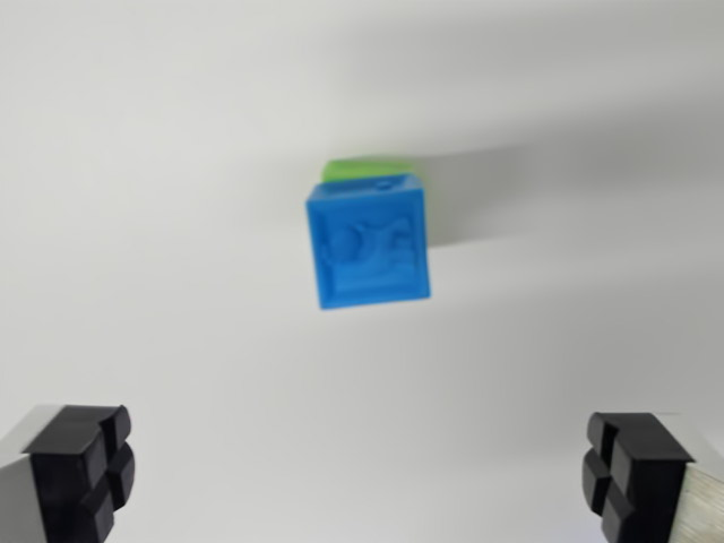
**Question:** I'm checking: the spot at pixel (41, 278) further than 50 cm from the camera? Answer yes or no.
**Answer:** no

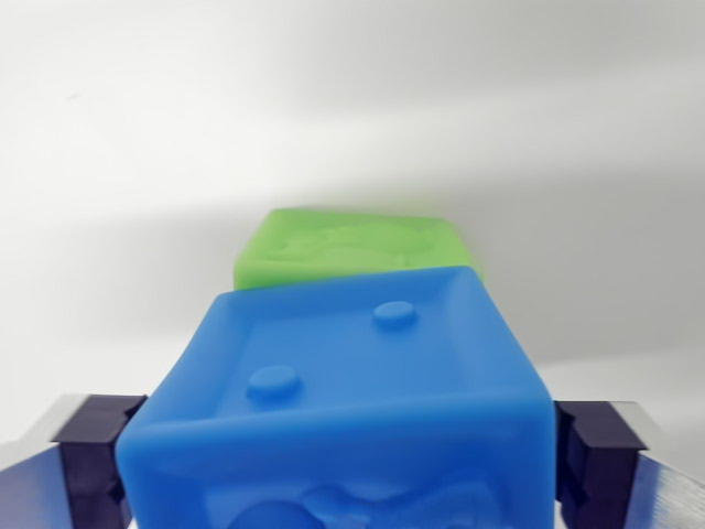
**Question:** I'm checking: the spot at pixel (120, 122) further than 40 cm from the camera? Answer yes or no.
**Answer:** no

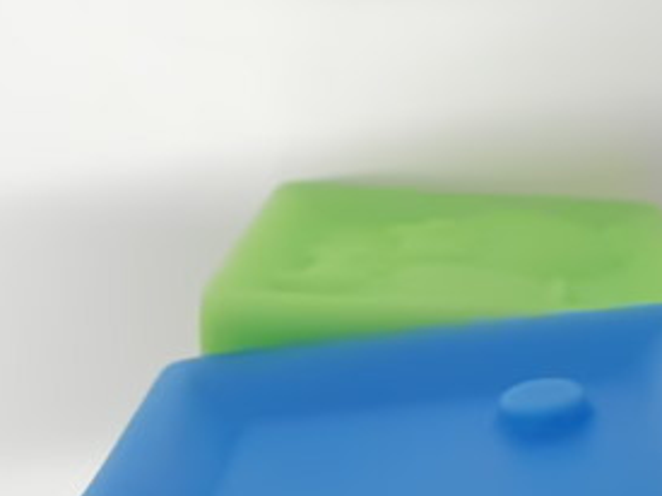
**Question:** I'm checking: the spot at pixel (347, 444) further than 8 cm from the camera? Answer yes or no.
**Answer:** yes

